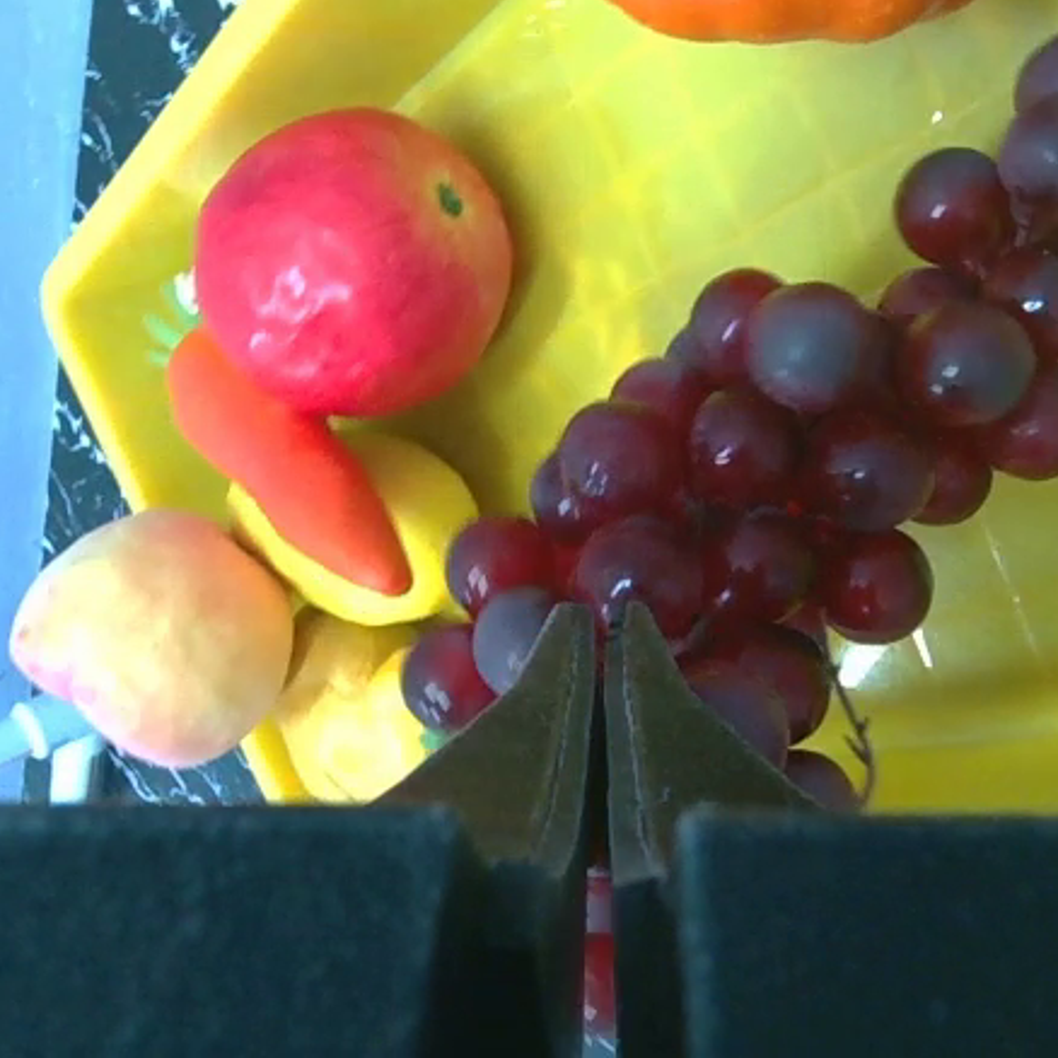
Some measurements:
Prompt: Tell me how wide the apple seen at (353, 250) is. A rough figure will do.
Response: Around 8 centimetres

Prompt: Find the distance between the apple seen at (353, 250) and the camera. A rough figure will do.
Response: Around 25 centimetres

